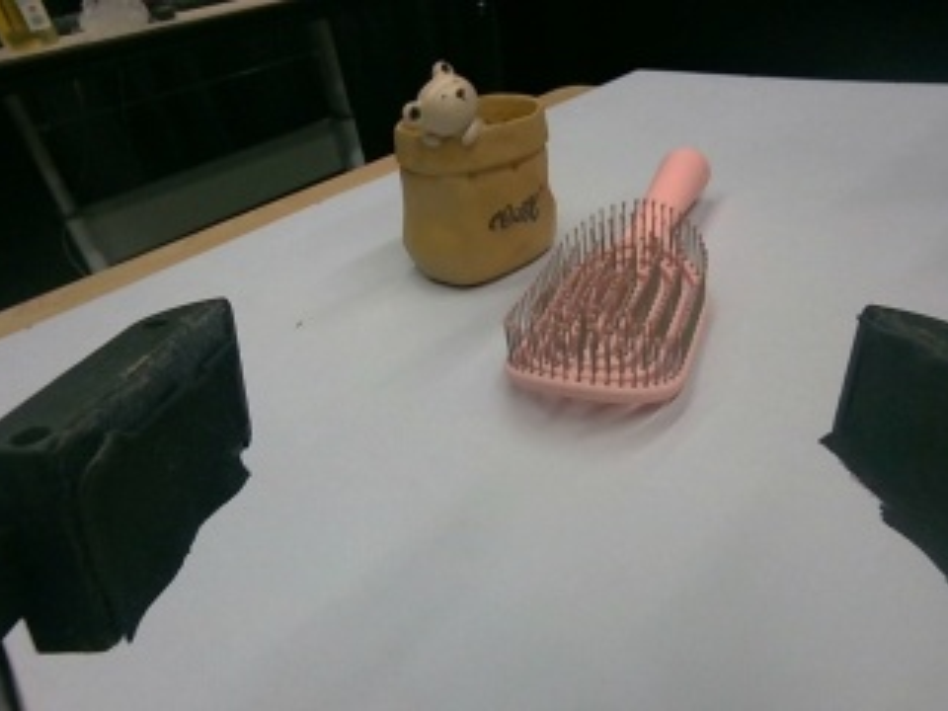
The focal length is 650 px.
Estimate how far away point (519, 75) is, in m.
1.549
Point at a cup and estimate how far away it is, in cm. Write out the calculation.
Position in the image: (481, 191)
Endpoints: (465, 82), (485, 282)
Size in pixels = sqrt((485 - 465)^2 + (282 - 82)^2) = 201 px
True size ≈ 9.6 cm
Depth = focal length * true size / size in pixels = 650 * 9.6 / 201 = 31.0 cm
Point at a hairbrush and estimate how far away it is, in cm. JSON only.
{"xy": [620, 297], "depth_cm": 26.3}
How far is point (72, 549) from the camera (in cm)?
6.4
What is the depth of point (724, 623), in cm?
16.7
